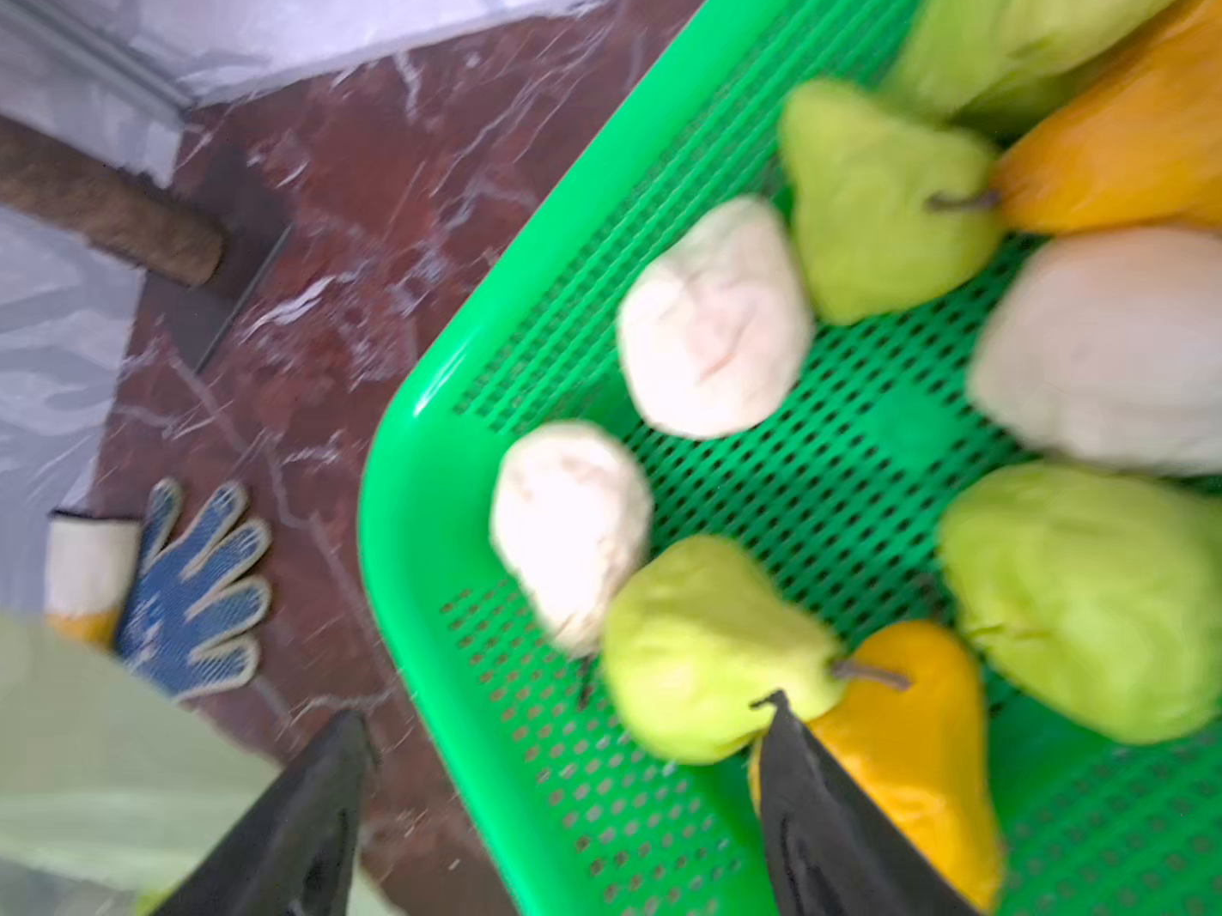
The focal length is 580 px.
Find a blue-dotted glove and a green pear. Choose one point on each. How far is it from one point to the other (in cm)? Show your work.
Blue-dotted glove: at (190, 613), depth ≈ 41.0 cm
Green pear: at (705, 646), depth ≈ 19.1 cm
Offset in the image plane ≈ 31.5 cm
Depth offset = 41.0 − 19.1 = 21.9 cm
Total distance = √(offset in the image plane² + depth offset²) = √(31.5² + 21.9²) = 38.4 cm
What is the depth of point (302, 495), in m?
0.391
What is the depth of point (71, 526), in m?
0.440
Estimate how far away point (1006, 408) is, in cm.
17.1
